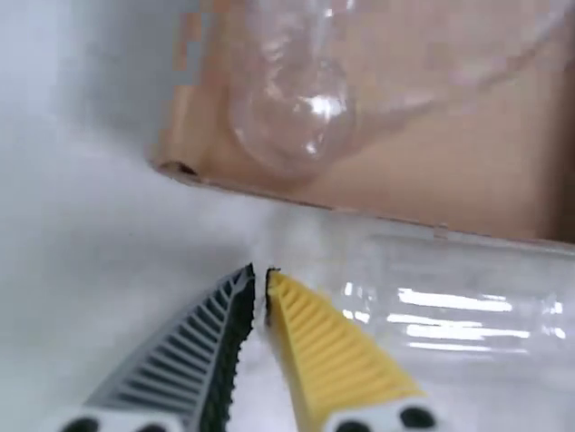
[request] How far is the capless bottle at column 452, row 307 from me, looking through this camera?
A: 8.1 centimetres
B: 31.0 centimetres
C: 15.8 centimetres
D: 60.8 centimetres
[reply] C
[request] how far away is pixel column 565, row 213 from the camera in this shot
A: 26.6 centimetres
B: 16.6 centimetres
C: 42.6 centimetres
D: 68.2 centimetres
[reply] B
[request] From the viewpoint of this shot, is pixel column 354, row 40 under 40 centimetres away?
A: No
B: Yes
[reply] B
[request] What's the distance to pixel column 63, row 41 from the camera position?
A: 26.7 centimetres
B: 14.1 centimetres
C: 50.7 centimetres
[reply] B
[request] Pixel column 299, row 180 closer than 7 centimetres to the lens?
A: Yes
B: No
[reply] B
[request] Pixel column 299, row 180 is how far from the capless bottle at column 452, row 307?
A: 7.7 centimetres
B: 2.8 centimetres
C: 4.6 centimetres
[reply] A
[request] closer to camera: pixel column 50, row 241 or pixel column 402, row 200?
A: pixel column 402, row 200
B: pixel column 50, row 241
[reply] B
[request] does the camera sit more than 8 centimetres from pixel column 218, row 173
A: No
B: Yes
[reply] B
